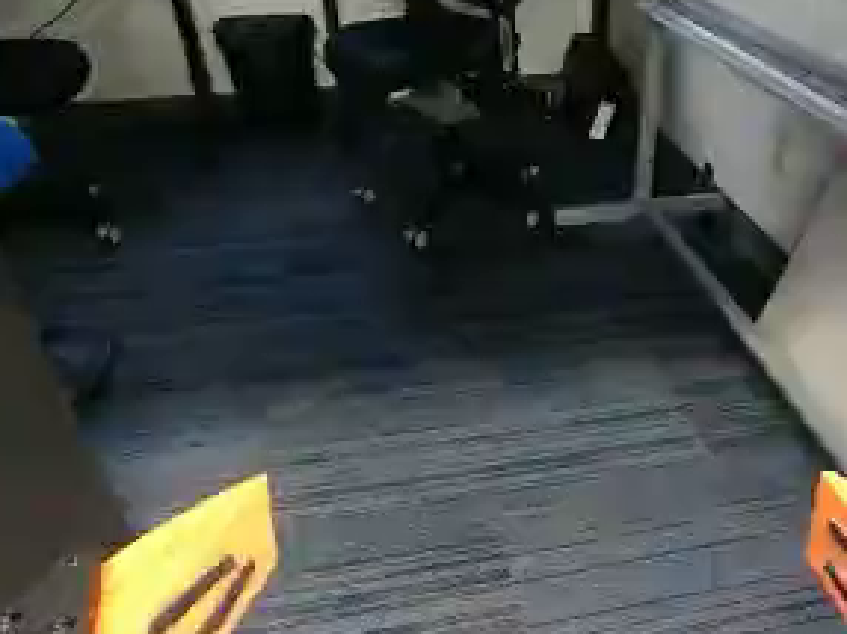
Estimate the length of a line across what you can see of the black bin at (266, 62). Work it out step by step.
Physical span: about 41.9 cm
Endpoints: (266, 16), (266, 125)
Apparent span = 125 - 16 = 109 px
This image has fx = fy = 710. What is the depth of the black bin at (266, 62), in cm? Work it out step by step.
Depth = focal length * physical span / apparent span = 710 * 41.9 / 109 = 272.9 cm
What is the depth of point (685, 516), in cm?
130.0
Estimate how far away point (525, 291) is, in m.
1.920
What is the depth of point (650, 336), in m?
1.755
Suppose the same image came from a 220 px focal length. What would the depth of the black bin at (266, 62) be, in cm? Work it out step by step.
Depth = focal length * physical span / apparent span = 220 * 41.9 / 109 = 84.6 cm
